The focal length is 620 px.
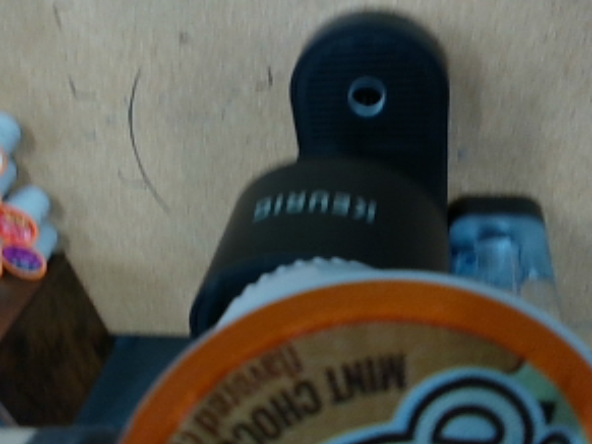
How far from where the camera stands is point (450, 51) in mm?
464

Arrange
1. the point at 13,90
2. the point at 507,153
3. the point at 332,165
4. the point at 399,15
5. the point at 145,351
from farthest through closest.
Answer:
1. the point at 145,351
2. the point at 13,90
3. the point at 507,153
4. the point at 399,15
5. the point at 332,165

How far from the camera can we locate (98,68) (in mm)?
530

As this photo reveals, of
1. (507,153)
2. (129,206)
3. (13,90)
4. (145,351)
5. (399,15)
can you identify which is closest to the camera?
(399,15)

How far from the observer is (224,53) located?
1.639 ft

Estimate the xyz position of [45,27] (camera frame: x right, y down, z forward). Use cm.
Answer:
(-20.6, -16.0, 51.4)

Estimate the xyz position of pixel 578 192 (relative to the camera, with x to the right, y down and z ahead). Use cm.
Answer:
(23.6, -2.5, 52.2)

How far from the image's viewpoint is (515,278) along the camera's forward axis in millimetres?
486

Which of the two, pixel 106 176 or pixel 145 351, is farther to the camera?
pixel 145 351

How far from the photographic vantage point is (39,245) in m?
0.640

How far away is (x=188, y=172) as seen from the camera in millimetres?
587

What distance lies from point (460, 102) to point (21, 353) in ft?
1.581

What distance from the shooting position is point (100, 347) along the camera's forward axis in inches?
29.83

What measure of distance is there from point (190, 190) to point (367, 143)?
194 mm

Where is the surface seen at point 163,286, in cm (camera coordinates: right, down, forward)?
(-14.9, 7.2, 70.3)

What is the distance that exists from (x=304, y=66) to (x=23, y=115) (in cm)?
28.5

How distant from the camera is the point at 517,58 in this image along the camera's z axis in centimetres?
45.8

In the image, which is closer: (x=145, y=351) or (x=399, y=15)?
(x=399, y=15)

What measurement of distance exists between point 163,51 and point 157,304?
12.76 inches

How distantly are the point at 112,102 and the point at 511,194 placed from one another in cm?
35.6

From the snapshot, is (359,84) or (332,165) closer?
(332,165)

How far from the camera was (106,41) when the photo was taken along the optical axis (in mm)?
512

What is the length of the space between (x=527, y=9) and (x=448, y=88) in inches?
2.90
